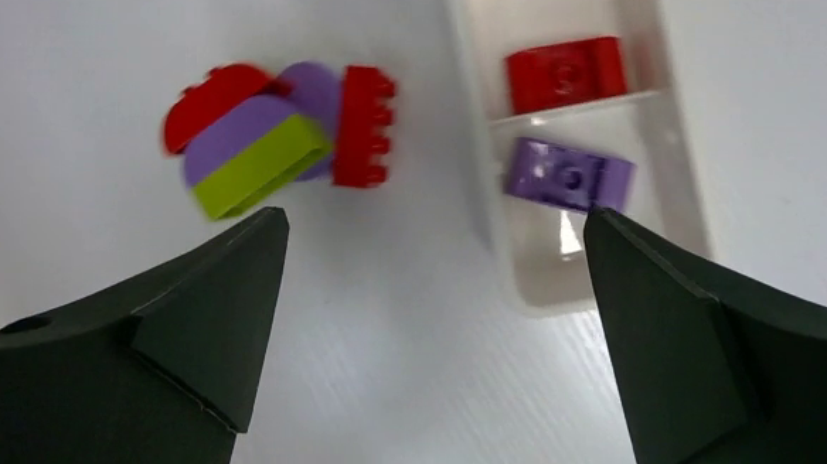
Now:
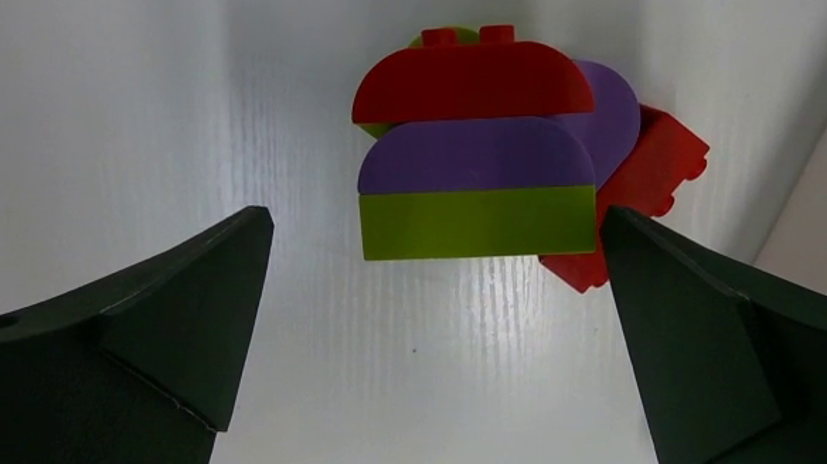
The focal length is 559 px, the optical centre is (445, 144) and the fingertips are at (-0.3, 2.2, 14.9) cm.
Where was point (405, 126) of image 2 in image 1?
[193, 140]
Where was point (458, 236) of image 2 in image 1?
[243, 183]
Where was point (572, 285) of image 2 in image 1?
[355, 186]
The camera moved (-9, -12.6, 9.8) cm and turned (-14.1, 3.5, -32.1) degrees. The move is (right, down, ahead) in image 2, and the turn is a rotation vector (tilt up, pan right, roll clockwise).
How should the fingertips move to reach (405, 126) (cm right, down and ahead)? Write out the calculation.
Match in image 1: (193, 140)
Lens distortion: small
Corrected for the turn = (193, 140) rotated by (14.1, -3.5, 32.1) degrees = (219, -155)
Shift in y = -155 - 126 = -281 px
Pixels from centre = -155 - 144 = -299 px
Depth = (focal length * move down - pixels from centre * move ahead) / shift = (559 * (-12.6) - (-299) * 9.8) / (-281) = (-7043.4 - (-2930.2)) / (-281) = -4113.2 / (-281) = 14.6 cm
Right of the camera = (x - centre x) * depth / focal length = (405 - 445) * 14.6 / 559 = -1.0 cm
Down from the camera = (y - centre y) * depth / focal length = (126 - 144) * 14.6 / 559 = -0.5 cm
Offset = (right, down, depth) - fingertips = (-1.0, -0.5, 14.6) - (-0.3, 2.2, 14.9) = (-0.7, -2.7, -0.3) cm
Would closing now pinch that exact spot? no
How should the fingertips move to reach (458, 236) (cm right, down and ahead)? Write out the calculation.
Match in image 1: (243, 183)
Lens distortion: small
Corrected for the turn = (243, 183) rotated by (14.1, -3.5, 32.1) degrees = (246, -81)
Shift in y = -81 - 236 = -317 px
Pixels from centre = -81 - 144 = -225 px
Depth = (focal length * move down - pixels from centre * move ahead) / shift = (559 * (-12.6) - (-225) * 9.8) / (-317) = (-7043.4 - (-2205)) / (-317) = -4838.4 / (-317) = 15.3 cm
Right of the camera = (x - centre x) * depth / focal length = (458 - 445) * 15.3 / 559 = 0.4 cm
Down from the camera = (y - centre y) * depth / focal length = (236 - 144) * 15.3 / 559 = 2.5 cm
Offset = (right, down, depth) - fingertips = (0.4, 2.5, 15.3) - (-0.3, 2.2, 14.9) = (0.7, 0.3, 0.4) cm
Would closing now pinch that exact spot? yes
